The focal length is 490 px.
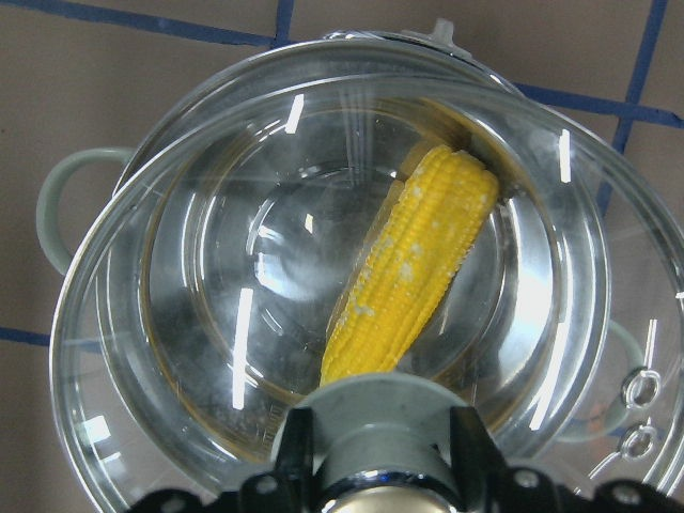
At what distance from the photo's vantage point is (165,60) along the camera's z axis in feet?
1.082

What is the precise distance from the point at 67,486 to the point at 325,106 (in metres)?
0.393

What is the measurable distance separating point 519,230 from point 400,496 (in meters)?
0.192

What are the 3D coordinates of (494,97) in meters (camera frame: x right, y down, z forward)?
(0.057, -0.060, 0.192)

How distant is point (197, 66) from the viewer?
331mm

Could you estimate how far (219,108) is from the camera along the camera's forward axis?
0.699 ft

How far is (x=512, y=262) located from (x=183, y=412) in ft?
0.661

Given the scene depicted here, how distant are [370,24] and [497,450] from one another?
28.3 centimetres

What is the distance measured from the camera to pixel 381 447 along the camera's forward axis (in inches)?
5.20

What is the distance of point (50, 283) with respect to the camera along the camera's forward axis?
36.5cm

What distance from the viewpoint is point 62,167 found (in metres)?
0.275

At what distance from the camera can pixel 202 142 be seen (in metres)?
0.187

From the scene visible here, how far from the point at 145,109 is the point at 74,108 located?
0.162ft

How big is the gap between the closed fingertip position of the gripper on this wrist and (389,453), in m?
0.031

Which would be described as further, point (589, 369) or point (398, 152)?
point (398, 152)

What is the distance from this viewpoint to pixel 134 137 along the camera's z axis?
341 millimetres

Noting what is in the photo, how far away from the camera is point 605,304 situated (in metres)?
0.237

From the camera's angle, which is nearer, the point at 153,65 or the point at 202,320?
the point at 202,320

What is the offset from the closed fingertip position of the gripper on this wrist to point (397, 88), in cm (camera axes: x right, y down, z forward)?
(0.8, -12.3, 2.8)

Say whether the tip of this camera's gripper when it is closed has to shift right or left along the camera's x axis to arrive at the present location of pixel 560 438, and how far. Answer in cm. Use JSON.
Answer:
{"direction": "right", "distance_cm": 9.7}

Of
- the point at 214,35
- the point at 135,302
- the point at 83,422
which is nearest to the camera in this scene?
the point at 83,422

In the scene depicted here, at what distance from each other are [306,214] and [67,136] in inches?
7.07

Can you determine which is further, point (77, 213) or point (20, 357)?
point (20, 357)

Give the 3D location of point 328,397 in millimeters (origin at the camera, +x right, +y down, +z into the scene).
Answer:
(-6, 44, 151)

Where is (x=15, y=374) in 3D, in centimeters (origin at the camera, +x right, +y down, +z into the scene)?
(-25.8, 9.4, 38.1)

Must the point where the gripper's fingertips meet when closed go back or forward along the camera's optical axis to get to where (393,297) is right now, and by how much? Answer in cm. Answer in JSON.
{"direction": "forward", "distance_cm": 11.1}

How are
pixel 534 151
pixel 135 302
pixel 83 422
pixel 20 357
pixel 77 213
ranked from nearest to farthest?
1. pixel 83 422
2. pixel 534 151
3. pixel 135 302
4. pixel 77 213
5. pixel 20 357
